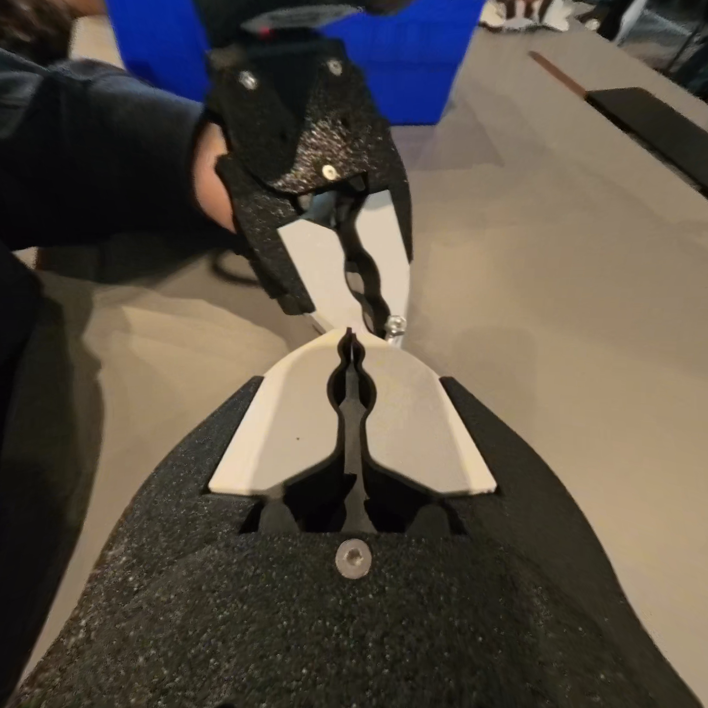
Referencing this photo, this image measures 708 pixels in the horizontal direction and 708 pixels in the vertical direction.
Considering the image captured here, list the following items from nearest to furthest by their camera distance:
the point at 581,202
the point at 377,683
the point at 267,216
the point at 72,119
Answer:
the point at 377,683 → the point at 267,216 → the point at 72,119 → the point at 581,202

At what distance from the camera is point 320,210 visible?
0.528 ft

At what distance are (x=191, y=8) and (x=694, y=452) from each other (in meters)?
0.44

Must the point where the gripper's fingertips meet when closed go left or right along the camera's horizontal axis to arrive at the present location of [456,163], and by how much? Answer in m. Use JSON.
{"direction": "right", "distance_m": 0.101}

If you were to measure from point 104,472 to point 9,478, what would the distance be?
4.2cm

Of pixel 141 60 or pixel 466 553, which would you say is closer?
pixel 466 553

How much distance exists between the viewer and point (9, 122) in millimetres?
155

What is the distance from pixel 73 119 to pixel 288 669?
0.24m

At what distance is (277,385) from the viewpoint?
9.1 centimetres

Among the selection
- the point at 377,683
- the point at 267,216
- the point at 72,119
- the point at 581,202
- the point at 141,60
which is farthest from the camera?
the point at 581,202

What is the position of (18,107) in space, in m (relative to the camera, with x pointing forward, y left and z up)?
(0.155, 0.175, 0.128)

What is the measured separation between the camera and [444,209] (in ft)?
0.85

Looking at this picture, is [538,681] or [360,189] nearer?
[538,681]

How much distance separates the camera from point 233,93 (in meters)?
0.11

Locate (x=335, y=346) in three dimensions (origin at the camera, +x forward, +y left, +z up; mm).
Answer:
(111, 7, 3)

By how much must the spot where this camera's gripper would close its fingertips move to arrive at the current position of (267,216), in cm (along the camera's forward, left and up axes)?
(-1.3, 3.8, 5.0)

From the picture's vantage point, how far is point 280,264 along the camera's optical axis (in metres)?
0.14

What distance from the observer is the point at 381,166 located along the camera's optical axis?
5.88 inches

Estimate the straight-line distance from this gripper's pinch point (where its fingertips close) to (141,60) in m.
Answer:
0.29

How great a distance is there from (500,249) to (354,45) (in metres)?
0.21

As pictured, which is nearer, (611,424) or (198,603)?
(198,603)

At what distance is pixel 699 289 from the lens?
0.782 ft

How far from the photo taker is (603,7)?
1.72 m

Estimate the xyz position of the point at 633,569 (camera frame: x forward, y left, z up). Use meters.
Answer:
(0.146, -0.137, -0.106)

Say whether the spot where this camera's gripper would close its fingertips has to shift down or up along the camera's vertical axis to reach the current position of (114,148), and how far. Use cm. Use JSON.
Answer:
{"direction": "up", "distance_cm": 10.0}

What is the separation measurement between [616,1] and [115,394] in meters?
2.75

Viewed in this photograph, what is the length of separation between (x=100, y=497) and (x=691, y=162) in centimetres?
59.6
